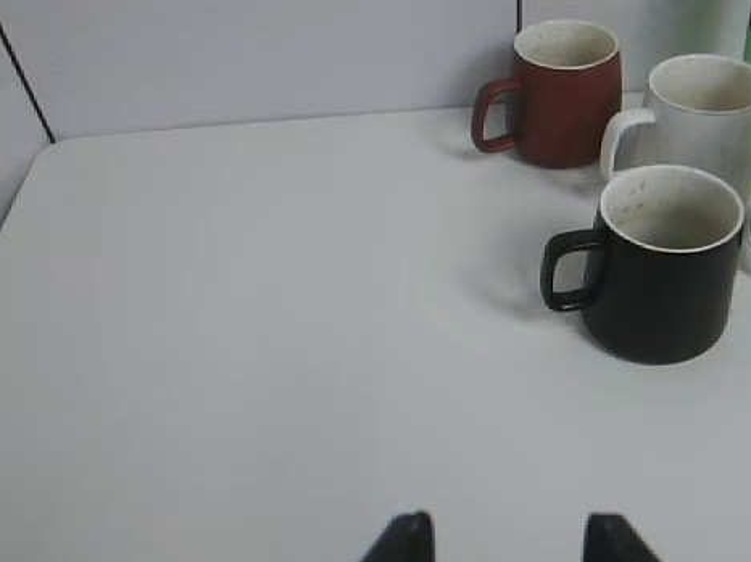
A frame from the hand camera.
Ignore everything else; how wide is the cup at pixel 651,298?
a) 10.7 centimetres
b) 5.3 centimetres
a
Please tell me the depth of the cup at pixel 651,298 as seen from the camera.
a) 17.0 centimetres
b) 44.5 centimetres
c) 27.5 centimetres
b
